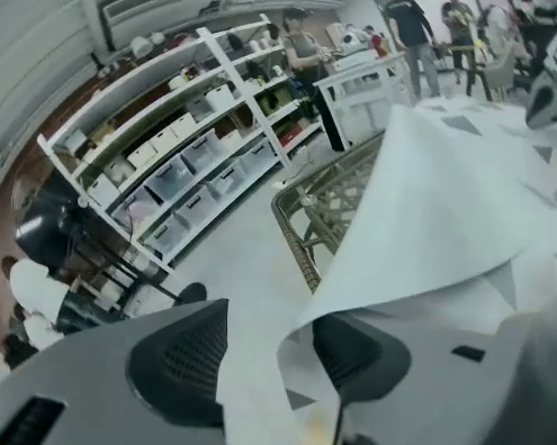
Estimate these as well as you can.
At what distance from the camera does the spot at 189,193 appear? Roughly is fine.
174 centimetres
how far away is the spot at 330,187 from the camera in this shot
Roughly is fine.
33 centimetres
Find the depth of the spot at 310,162. Roughly is fine.
203 centimetres
Distance from the spot at 330,187 to the spot at 310,162? Roughly is fine.
185 centimetres
Give the depth of the spot at 131,315 relative to the camera. Roughly is fine.
149 centimetres
In this image, is the spot at 125,193 over 260 centimetres away from the camera? (Y/N)
N
